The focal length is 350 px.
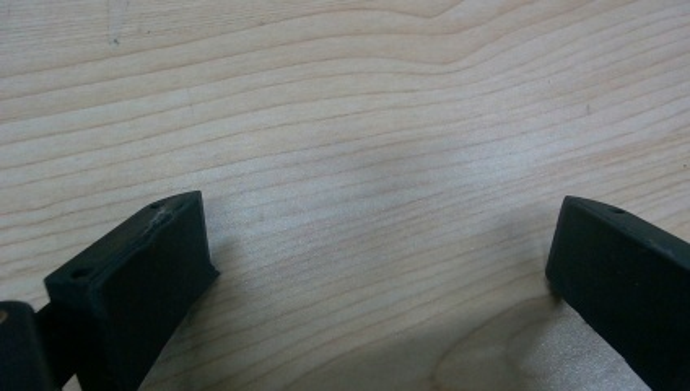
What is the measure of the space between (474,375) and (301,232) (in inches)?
2.28

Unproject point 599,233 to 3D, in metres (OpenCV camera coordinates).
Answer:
(0.052, 0.008, 0.071)

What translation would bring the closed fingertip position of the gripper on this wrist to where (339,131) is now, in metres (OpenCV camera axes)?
(-0.011, -0.029, 0.003)

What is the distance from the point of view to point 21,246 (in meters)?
0.100

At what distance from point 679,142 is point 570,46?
0.162 feet

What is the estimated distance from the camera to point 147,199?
0.106m

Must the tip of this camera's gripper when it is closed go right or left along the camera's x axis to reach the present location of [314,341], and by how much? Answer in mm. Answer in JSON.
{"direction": "left", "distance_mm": 17}

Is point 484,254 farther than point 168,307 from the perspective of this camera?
Yes

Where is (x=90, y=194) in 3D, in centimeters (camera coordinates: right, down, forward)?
(-7.7, 0.0, 10.7)

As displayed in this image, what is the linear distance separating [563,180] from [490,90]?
39mm

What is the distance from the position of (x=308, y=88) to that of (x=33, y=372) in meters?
0.102

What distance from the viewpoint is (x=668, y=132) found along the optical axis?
11.7 centimetres

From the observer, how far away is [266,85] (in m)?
0.124

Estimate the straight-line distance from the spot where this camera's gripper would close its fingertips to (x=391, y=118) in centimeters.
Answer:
3.4

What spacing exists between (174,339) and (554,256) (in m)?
0.099

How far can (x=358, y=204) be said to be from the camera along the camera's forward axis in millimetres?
106

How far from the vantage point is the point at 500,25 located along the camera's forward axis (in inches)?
5.41

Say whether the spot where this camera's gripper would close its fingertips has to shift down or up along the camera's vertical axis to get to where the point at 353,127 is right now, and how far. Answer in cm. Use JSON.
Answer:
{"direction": "up", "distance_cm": 3.0}

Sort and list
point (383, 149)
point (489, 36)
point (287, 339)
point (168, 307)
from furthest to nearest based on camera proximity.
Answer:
point (489, 36), point (383, 149), point (287, 339), point (168, 307)

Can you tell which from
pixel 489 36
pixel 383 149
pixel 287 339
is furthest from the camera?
pixel 489 36

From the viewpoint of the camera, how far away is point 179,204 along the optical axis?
7.6 cm

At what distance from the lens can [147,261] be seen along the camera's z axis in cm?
6.4

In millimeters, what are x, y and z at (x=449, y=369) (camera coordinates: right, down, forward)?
(26, 43, 88)

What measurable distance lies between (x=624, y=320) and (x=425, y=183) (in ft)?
0.189

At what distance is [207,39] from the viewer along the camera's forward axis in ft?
0.435

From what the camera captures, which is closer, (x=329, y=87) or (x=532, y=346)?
(x=532, y=346)

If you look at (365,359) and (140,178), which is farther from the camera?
(140,178)
